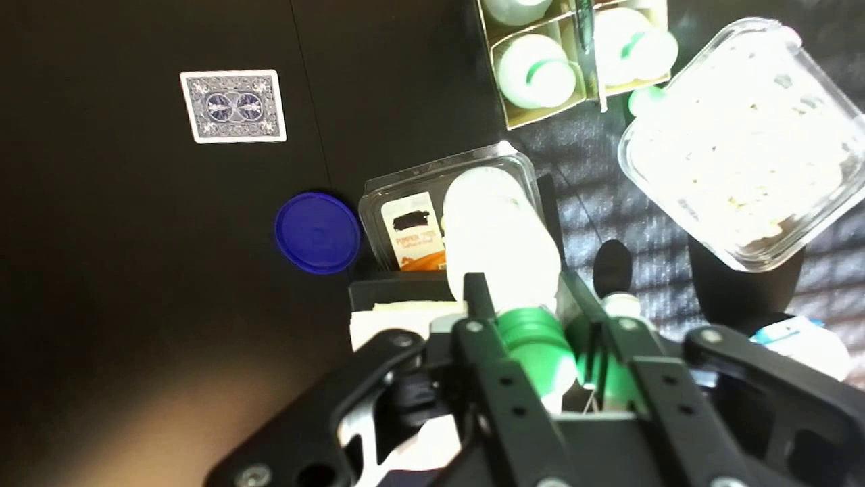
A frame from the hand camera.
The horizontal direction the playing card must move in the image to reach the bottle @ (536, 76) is right.
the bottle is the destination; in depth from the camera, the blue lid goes closer
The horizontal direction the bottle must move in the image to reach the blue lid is left.
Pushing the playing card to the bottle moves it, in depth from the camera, closer
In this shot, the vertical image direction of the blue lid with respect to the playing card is down.
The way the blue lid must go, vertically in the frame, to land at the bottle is up.
